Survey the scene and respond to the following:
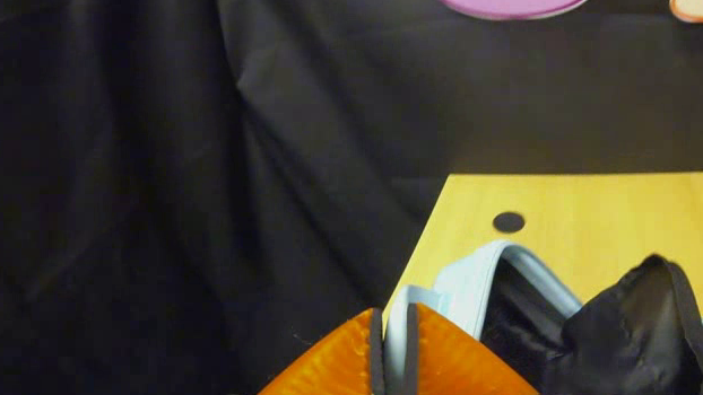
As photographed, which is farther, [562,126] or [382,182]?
[382,182]

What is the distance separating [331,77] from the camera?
2.084 feet

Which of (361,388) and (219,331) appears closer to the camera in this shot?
(361,388)

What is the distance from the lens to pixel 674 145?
0.427 meters

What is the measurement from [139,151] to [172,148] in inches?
2.64

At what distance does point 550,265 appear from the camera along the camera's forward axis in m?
0.447

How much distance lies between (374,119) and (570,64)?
375 millimetres

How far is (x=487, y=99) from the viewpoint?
0.542 metres

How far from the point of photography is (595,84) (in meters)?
0.432

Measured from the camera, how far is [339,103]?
0.670m

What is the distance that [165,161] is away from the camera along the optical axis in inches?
24.61

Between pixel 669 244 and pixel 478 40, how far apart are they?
1.513 ft

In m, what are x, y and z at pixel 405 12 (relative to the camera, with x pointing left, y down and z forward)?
(-0.076, -0.321, 0.485)

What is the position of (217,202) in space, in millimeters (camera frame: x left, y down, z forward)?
(273, 18, 703)

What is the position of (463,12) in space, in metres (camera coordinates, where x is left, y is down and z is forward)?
(-0.160, -0.306, 0.446)

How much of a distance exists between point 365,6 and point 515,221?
0.466 m

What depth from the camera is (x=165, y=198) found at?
25.13 inches

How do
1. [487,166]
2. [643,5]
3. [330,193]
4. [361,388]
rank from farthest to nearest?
[330,193], [487,166], [643,5], [361,388]

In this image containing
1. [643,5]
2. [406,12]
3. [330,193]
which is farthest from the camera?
[330,193]

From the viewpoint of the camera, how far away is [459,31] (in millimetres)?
471

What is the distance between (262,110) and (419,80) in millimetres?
322

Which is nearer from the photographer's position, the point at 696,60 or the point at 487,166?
the point at 696,60

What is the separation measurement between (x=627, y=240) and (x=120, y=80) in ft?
2.914
